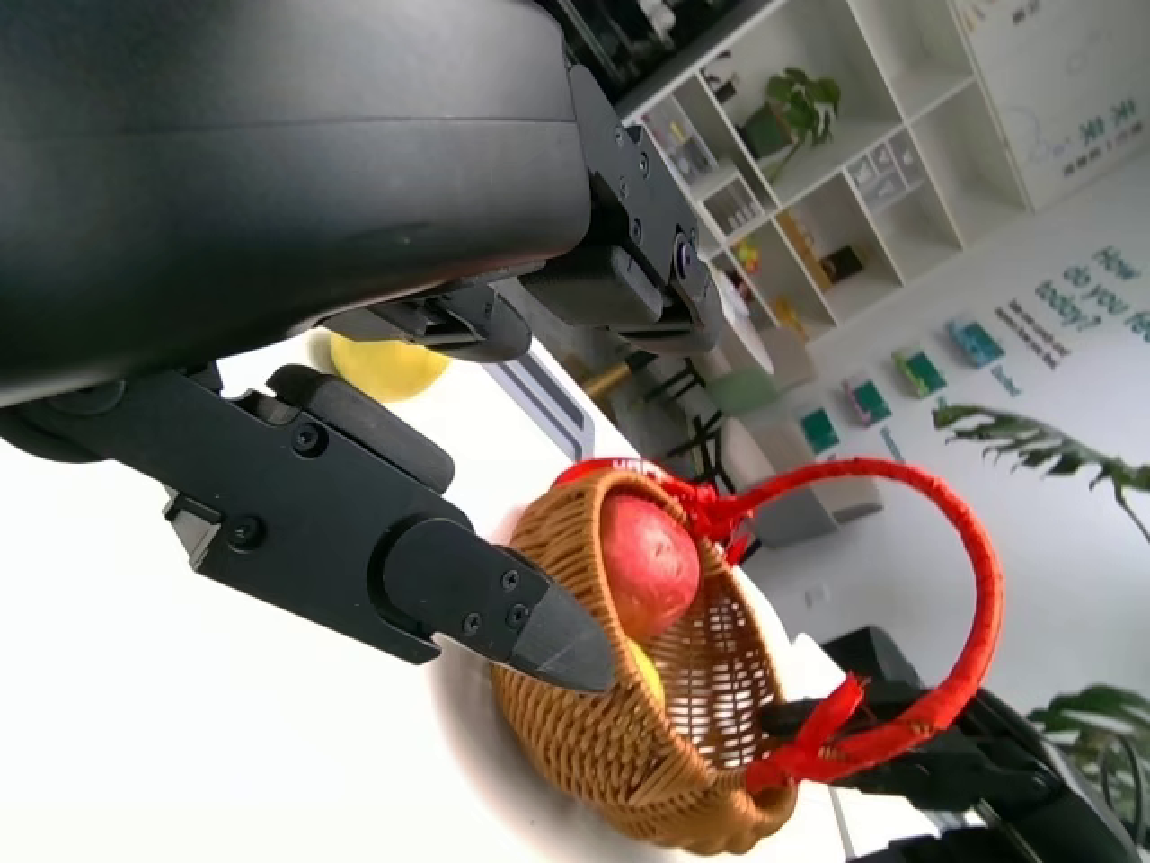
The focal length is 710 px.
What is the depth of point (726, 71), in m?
3.537
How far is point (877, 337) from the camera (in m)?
3.842
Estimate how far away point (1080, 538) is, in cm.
258.5
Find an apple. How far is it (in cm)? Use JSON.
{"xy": [647, 560], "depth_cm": 33.8}
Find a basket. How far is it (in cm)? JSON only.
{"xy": [665, 738], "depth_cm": 26.2}
